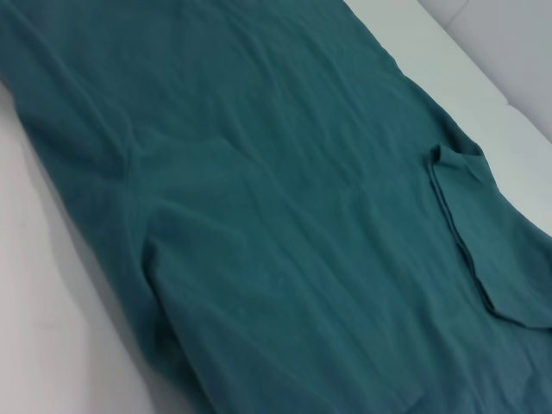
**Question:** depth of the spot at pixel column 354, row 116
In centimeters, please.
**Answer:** I'd say 47.2 centimeters.

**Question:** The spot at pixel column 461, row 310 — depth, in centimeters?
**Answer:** It's roughly 35.4 centimeters from the lens.

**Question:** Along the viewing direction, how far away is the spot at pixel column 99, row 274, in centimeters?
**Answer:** That's 22.7 centimeters.

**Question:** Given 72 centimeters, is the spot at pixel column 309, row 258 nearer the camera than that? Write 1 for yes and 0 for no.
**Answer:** 1

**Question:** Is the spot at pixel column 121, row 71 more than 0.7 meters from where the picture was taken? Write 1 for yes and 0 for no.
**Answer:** 0

